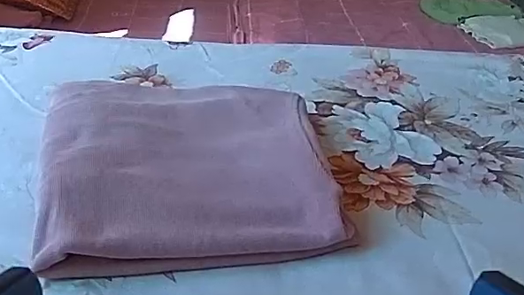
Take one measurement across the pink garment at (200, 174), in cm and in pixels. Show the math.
Actual size ≈ 23.4 cm
Edges: (39, 182), (328, 168)
Size in pixels = √((328 - 39)² + (182 - 168)²) = 289 px
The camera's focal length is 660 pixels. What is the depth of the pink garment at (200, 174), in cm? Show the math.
Distance = focal length · actual size / size in pixels = 660 · 23.4 / 289 = 53.4 cm
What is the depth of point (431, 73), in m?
0.833
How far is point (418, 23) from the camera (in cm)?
188.4
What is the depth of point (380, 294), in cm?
45.4
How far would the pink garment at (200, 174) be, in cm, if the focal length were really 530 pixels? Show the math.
Distance = focal length · actual size / size in pixels = 530 · 23.4 / 289 = 42.9 cm
